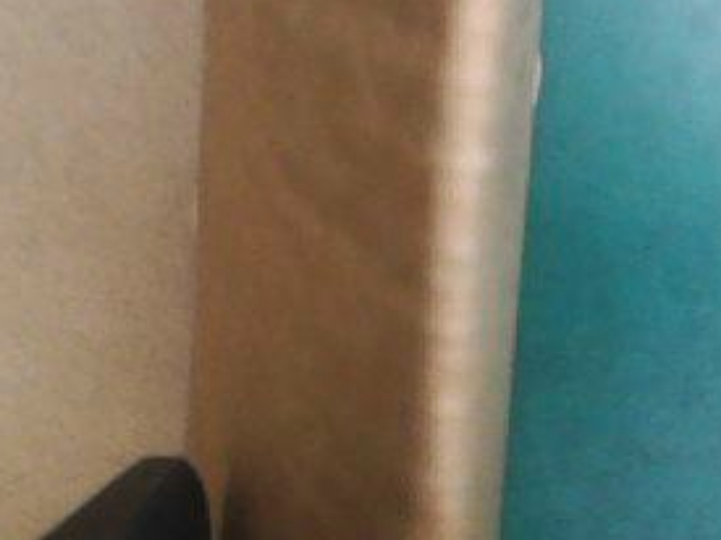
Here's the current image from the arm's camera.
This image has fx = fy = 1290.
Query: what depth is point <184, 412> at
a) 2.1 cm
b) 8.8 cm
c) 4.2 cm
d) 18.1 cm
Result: d
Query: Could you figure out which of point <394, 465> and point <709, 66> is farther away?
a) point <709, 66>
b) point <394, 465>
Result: a
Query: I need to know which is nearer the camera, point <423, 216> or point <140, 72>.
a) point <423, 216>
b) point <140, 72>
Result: a
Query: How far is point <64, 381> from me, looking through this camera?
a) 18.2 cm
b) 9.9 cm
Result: a
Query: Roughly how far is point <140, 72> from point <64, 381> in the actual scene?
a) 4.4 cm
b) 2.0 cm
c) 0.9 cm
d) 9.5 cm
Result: a
